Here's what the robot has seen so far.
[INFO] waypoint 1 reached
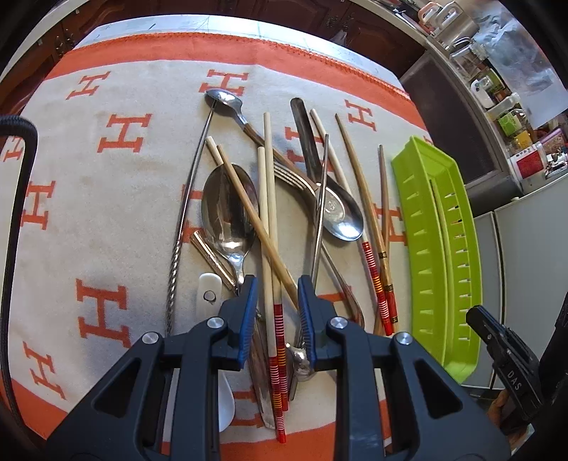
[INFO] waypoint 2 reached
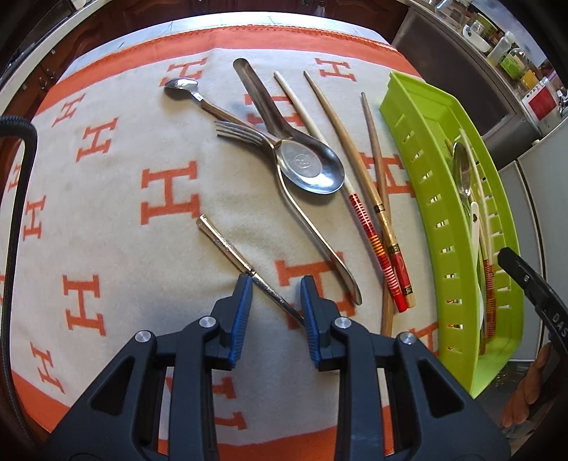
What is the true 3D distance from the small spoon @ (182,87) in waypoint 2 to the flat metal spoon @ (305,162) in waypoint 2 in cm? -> 12.8
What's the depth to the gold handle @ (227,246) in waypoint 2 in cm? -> 12.4
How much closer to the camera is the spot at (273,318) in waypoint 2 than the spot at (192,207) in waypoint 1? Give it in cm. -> 2.4
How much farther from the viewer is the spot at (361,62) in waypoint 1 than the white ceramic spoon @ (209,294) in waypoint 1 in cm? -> 19.9
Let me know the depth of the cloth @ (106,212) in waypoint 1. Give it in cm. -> 11.8
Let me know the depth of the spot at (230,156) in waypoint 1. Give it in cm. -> 16.0
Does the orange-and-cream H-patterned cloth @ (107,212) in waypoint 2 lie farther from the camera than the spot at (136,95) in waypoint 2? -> No
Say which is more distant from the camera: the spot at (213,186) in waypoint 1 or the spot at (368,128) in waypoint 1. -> spot at (368,128) in waypoint 1
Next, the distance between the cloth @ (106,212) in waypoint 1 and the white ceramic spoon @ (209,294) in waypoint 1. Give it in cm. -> 9.6
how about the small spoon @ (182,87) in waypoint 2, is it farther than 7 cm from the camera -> Yes
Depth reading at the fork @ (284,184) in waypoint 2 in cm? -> 13.5
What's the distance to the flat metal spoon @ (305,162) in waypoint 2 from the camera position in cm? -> 13.9
